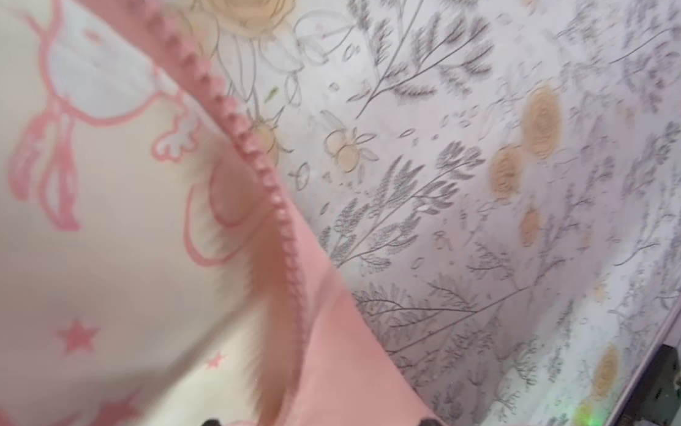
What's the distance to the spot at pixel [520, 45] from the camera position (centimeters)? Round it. It's roughly 22 centimetres from the lens.
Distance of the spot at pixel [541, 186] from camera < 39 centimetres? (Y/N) Y
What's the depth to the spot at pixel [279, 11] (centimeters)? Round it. Somewhere near 14 centimetres.
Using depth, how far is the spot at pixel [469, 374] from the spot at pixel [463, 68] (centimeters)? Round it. approx 15 centimetres
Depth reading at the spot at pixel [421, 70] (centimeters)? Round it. Around 18 centimetres.
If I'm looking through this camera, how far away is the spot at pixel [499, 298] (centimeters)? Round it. That's 23 centimetres.
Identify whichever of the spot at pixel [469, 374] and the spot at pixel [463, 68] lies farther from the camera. Farther: the spot at pixel [469, 374]
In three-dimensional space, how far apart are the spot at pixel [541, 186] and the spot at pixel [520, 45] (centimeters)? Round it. It's about 8 centimetres.
